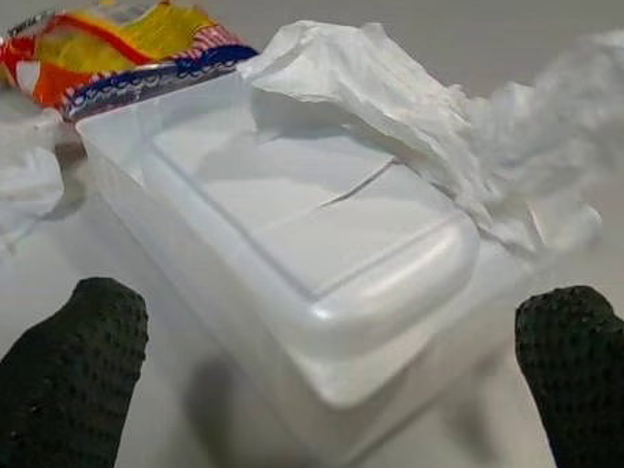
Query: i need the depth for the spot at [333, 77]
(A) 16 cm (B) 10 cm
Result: (A)
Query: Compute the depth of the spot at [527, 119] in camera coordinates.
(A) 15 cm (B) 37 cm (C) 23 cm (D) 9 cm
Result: (A)
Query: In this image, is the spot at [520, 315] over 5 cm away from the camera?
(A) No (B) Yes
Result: (B)
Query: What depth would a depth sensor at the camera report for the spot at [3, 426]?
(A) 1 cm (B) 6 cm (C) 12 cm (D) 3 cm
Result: (B)
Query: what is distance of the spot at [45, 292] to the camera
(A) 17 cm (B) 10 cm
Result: (A)
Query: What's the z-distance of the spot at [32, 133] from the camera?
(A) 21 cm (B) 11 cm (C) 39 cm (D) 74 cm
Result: (A)
